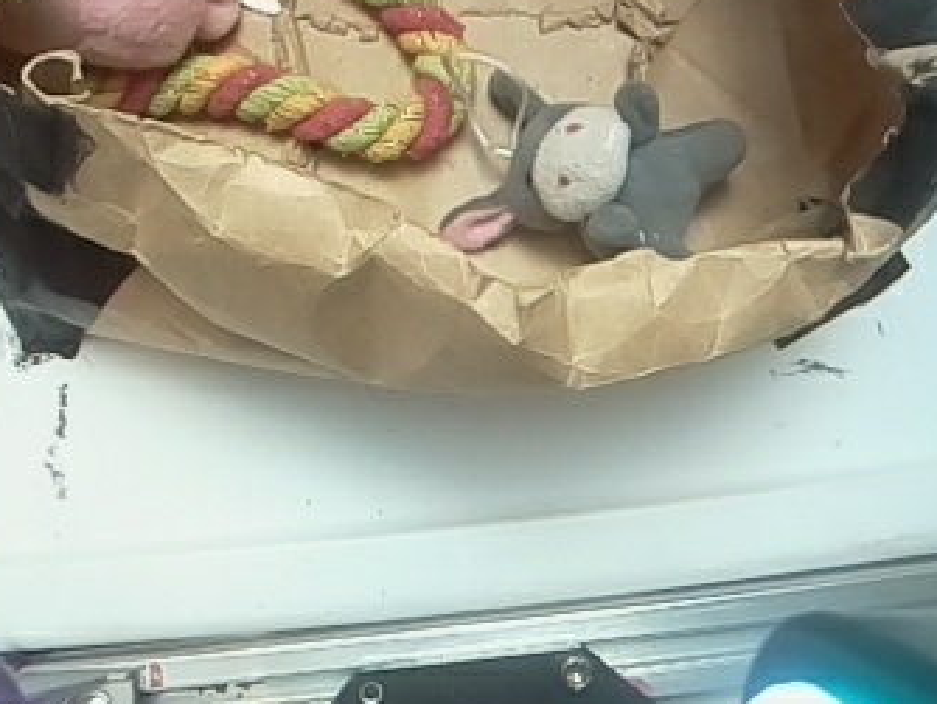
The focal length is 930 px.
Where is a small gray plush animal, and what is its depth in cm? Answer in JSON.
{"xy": [593, 166], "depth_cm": 25.2}
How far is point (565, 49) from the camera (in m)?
0.300
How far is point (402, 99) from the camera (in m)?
0.301
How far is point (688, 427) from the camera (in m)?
0.291
